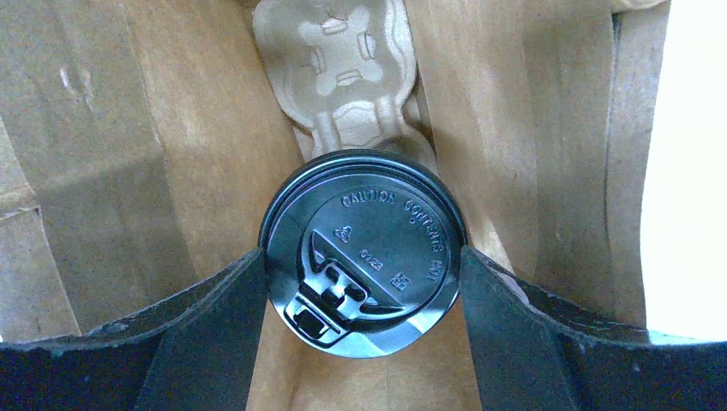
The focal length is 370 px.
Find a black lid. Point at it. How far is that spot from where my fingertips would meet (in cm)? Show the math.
Where the fingertips would meet: pixel (364, 253), depth ~ 14.9 cm
Black lid: pixel (364, 235), depth ~ 14.3 cm
Ahead = object depth - fingertip depth = 14.3 - 14.9 = -0.6 cm
Right of the fingertips ~ 0.0 cm
Down from the fingertips ~ -0.7 cm
Straight-line distance = sqrt(ahead**2 + right**2 + down**2) = sqrt((-0.6)**2 + 0.0**2 + (-0.7)**2) = 0.9 cm
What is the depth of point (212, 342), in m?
0.09
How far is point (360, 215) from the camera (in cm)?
14.1
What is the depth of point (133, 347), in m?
0.06
